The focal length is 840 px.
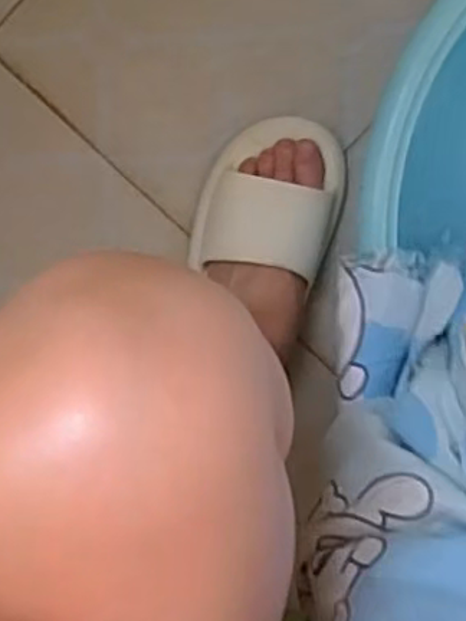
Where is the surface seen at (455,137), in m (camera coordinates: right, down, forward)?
(0.182, -0.142, 0.677)

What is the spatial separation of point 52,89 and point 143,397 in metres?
0.539

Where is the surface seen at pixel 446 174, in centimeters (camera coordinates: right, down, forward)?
(17.5, -11.2, 68.3)

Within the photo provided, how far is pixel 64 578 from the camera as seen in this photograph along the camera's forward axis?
244 millimetres

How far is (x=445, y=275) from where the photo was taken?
57.5 centimetres

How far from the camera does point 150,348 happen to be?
0.817 ft

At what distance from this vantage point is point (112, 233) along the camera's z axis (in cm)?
74.0

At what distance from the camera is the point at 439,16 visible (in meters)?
0.553

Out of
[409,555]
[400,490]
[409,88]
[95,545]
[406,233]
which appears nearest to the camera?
[95,545]

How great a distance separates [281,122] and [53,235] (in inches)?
8.86

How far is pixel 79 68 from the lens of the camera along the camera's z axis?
71.3 centimetres

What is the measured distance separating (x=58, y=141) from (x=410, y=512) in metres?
0.439

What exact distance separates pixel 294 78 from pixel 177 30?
11.1cm

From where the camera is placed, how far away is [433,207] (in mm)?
684

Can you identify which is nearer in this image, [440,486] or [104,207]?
[440,486]

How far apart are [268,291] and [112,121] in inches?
8.54

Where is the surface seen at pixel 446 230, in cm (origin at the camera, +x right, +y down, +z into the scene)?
(17.6, -6.6, 69.2)

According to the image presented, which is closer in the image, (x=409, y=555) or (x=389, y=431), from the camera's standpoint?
(x=409, y=555)

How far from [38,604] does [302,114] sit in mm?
553

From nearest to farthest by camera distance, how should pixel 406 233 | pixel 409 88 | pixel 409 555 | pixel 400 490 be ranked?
pixel 409 555
pixel 400 490
pixel 409 88
pixel 406 233

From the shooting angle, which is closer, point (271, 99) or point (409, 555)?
point (409, 555)

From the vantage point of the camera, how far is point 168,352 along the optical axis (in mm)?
251

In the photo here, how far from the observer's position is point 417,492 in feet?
1.550
